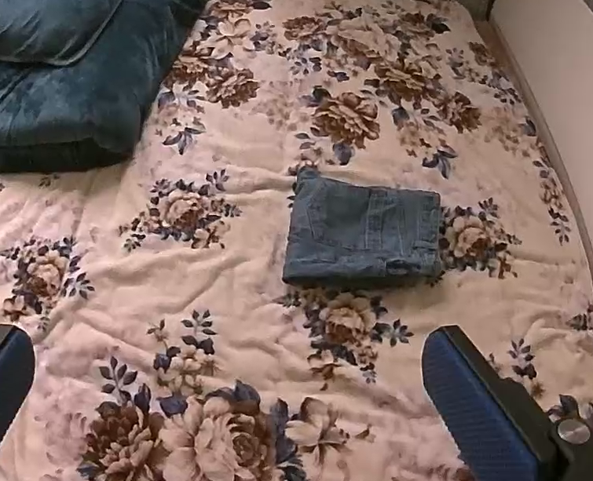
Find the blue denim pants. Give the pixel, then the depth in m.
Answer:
(364, 232), 0.931 m

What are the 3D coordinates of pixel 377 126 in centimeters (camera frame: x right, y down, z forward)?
(19.8, -26.8, 113.0)

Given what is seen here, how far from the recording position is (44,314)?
2.732 ft

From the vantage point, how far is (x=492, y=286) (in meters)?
0.918

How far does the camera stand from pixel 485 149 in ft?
3.638

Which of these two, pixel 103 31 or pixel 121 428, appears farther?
pixel 103 31

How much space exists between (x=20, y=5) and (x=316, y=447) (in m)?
1.268

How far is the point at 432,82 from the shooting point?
1226 mm

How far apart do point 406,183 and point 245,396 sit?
1.848 feet

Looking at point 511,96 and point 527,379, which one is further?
point 511,96

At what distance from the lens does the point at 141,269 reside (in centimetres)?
90.6

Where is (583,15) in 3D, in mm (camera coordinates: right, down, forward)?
(792, -564, 1027)

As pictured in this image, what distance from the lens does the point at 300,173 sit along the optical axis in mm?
1046

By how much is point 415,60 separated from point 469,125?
10.71 inches

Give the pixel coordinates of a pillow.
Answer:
(20, 8)

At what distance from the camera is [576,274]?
0.931 m

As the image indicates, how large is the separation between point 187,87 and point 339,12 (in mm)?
567

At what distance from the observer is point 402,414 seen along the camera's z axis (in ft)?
2.554

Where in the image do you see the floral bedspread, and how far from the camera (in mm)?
(144, 283), 887 mm
